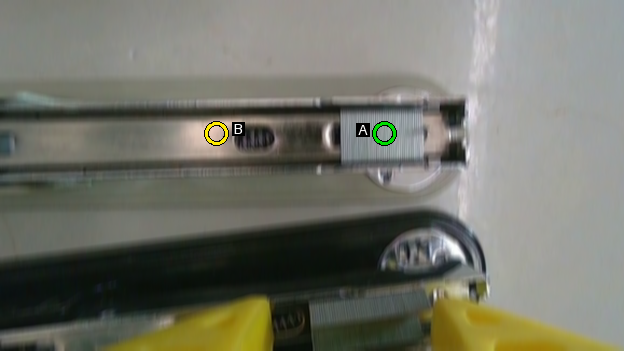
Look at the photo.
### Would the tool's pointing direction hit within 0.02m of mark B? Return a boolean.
False

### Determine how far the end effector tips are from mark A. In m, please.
0.042m.

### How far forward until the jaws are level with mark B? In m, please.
0.017m.

